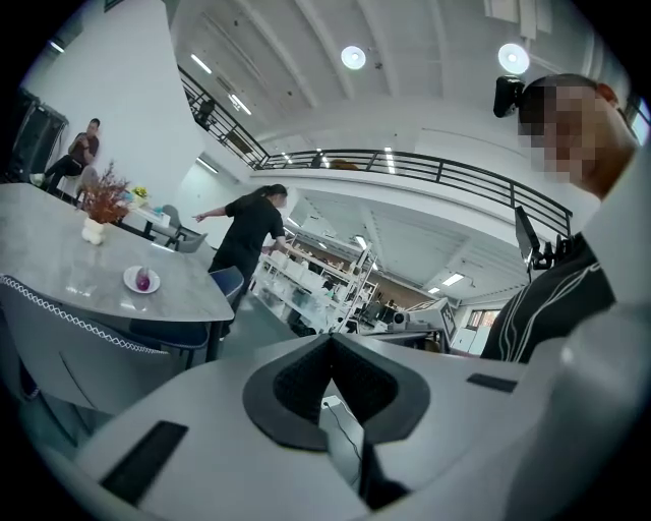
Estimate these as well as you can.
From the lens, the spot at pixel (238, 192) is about 5.0 m away.
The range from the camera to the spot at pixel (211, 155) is 3.2 m.
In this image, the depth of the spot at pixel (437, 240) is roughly 2.9 m.
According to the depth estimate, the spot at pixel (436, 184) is 1.9 m from the camera.
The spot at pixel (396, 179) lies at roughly 2.2 m from the camera.
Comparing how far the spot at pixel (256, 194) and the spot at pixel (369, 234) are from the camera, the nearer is the spot at pixel (256, 194).
